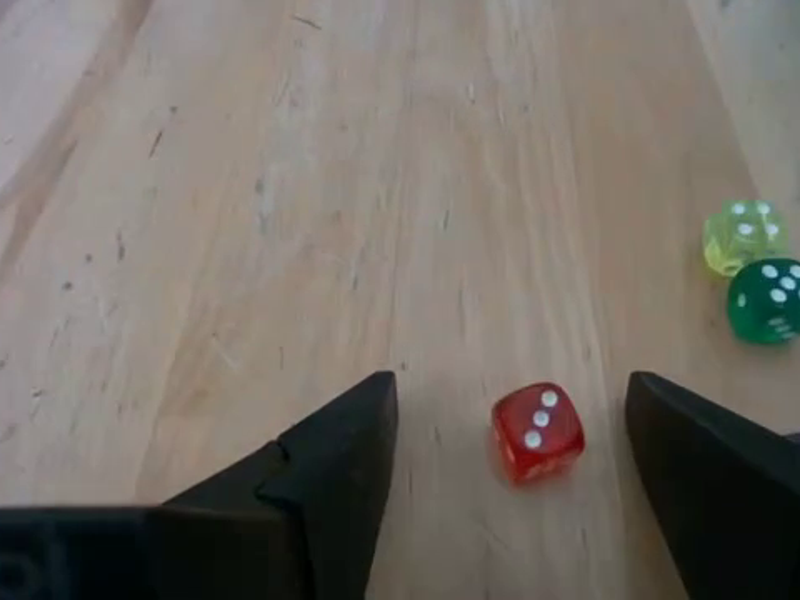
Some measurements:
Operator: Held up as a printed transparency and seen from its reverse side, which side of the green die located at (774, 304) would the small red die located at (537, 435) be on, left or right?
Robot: right
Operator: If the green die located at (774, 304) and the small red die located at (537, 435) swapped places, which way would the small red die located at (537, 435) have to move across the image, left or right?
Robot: right
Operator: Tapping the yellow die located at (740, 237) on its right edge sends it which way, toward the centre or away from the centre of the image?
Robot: toward the centre
